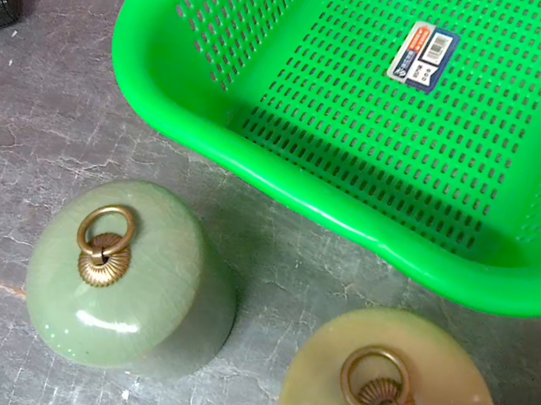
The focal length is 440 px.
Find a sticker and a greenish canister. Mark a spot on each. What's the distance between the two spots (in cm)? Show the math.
Sticker: pixel (428, 47), depth ≈ 32.1 cm
Greenish canister: pixel (128, 276), depth ≈ 18.2 cm
Offset across the image ≈ 21.8 cm
Depth offset = 32.1 - 18.2 = 13.9 cm
Straight-line distance = sqrt(offset across the image^2 + depth offset^2) = sqrt(21.8^2 + 13.9^2) = 25.9 cm
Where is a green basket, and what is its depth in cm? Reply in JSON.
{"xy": [507, 183], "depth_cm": 27.8}
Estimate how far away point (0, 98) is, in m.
0.346
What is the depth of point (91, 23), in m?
0.367
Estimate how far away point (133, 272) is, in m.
0.183
